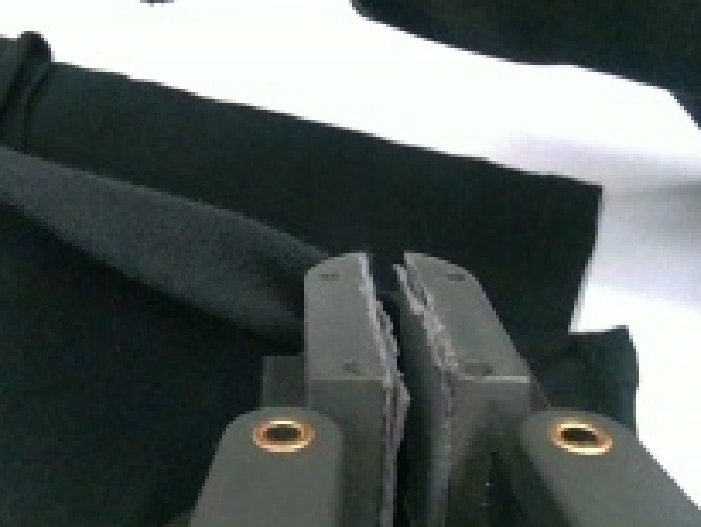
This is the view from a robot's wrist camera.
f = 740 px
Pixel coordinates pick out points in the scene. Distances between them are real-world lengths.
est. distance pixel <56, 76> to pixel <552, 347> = 21.2 centimetres
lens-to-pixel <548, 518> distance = 6.6 centimetres
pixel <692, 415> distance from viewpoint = 22.1 centimetres
